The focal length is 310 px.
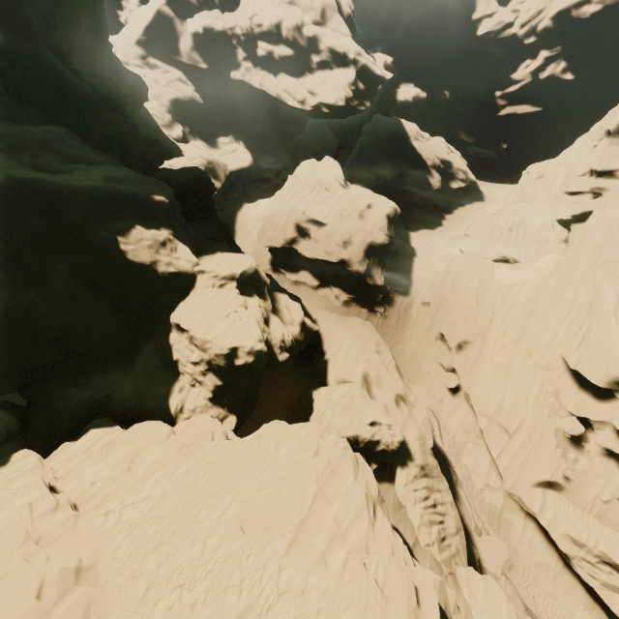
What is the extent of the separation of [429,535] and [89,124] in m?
37.8

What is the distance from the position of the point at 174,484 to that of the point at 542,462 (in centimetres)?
2549

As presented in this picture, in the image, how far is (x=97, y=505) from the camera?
11.8 meters

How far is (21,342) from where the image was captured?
15906 millimetres

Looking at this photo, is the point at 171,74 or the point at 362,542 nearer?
the point at 362,542

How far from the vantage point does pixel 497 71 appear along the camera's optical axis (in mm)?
65312

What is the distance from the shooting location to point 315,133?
60031mm

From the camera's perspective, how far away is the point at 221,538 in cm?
1158

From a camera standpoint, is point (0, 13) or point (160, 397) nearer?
point (160, 397)

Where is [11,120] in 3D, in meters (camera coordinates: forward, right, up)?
(20.62, -19.88, 12.60)

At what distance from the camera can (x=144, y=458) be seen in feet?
44.1

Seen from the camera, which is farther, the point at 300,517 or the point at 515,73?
the point at 515,73

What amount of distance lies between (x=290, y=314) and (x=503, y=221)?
2904 centimetres

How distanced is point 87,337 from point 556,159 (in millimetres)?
61059

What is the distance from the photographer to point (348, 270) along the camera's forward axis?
3384cm

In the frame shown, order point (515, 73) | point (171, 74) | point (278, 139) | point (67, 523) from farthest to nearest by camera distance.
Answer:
point (515, 73), point (278, 139), point (171, 74), point (67, 523)

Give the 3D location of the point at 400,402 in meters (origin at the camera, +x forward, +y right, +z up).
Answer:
(23.78, 7.02, -7.17)

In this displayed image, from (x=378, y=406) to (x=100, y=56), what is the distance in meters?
37.6

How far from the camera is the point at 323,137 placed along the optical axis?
62.0m

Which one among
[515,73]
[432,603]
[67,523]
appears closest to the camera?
[67,523]

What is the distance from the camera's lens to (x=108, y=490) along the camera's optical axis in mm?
12305

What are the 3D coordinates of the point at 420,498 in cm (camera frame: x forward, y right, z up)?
(1948, 697, -1190)

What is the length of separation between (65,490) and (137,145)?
26.9m
